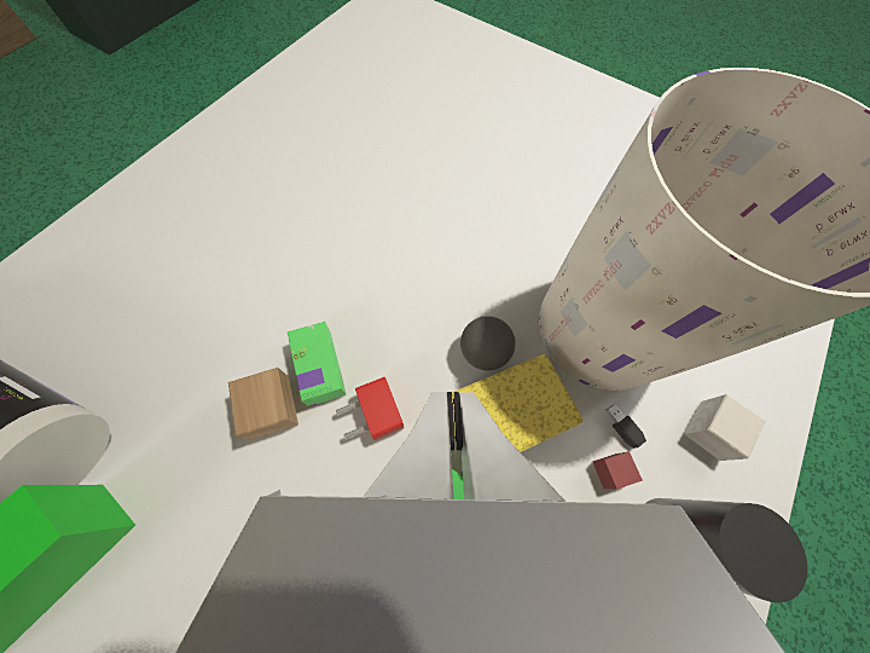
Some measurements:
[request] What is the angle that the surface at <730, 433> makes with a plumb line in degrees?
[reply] 90°
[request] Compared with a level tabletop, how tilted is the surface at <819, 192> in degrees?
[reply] 89°
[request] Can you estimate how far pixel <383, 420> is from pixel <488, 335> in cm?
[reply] 10 centimeters
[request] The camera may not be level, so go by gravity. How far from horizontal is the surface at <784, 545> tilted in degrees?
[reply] 0°
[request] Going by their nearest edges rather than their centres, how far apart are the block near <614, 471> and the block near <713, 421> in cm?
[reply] 6 centimeters
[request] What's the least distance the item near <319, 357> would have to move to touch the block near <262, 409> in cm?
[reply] 1 centimeter
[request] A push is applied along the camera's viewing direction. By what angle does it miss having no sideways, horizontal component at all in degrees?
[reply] 23°
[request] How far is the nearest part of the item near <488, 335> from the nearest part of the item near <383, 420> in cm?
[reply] 6 centimeters
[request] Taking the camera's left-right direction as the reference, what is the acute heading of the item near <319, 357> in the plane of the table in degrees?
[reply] 71°
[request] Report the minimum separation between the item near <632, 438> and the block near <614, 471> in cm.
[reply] 1 centimeter
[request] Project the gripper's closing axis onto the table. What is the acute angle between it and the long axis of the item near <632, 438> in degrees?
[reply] 55°
